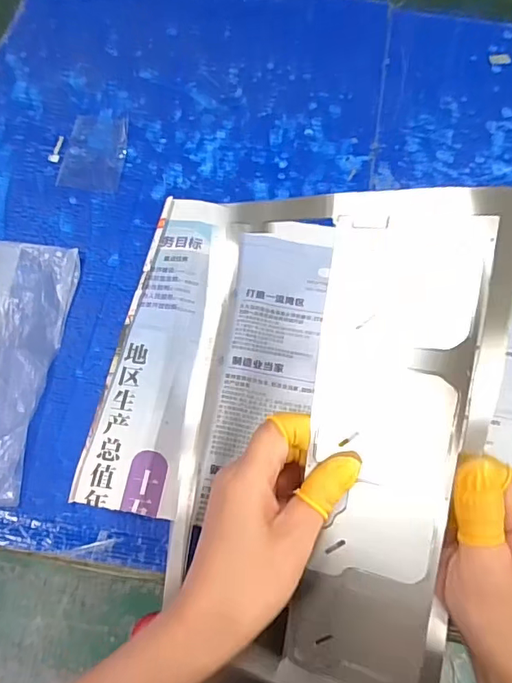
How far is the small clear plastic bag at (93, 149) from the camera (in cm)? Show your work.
Endpoints: (92, 115), (92, 191)
Physical size ≈ 7.3 cm
Apparent size = 191 - 115 = 76 px
Focal length ≈ 470 px
Distance from the camera = focal length · physical size / apparent size = 470 · 7.3 / 76 = 45.1 cm
